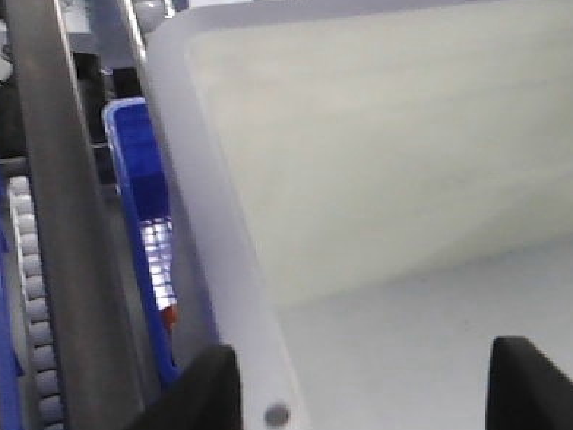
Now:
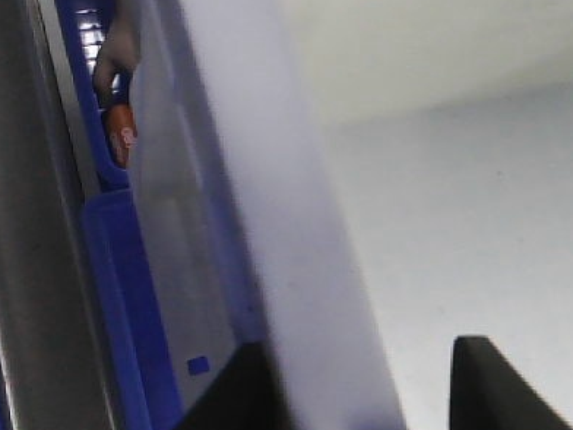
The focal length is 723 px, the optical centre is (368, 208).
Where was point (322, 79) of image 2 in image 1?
[316, 249]
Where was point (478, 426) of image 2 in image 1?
on the gripper
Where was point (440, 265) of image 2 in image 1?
[426, 391]
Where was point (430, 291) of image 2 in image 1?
[419, 414]
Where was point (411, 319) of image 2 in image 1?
out of view
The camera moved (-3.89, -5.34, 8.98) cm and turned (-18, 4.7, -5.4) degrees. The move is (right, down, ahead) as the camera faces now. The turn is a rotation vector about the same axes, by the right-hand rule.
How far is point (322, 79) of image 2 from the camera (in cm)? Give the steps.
In image 1: (316, 249)
Lens distortion: small
Without the rotation = (316, 249) rotated by (18, -4.7, 5.4) degrees = (260, 9)
Parallax in y = 9 - 79 = -70 px
Pixels from centre = 9 - 208 = -199 px
Depth = (focal length * move down - pixels from centre * move ahead) / parallax = (723 * (-5.34) - (-199) * 8.98) / (-70) = (-3860.82 - (-1787.02)) / (-70) = -2073.8 / (-70) = 29.6 cm
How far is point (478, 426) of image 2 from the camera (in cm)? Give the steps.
In image 1: it moves with the camera, so can't triangulate
Estimated depth ~ 9.8 cm
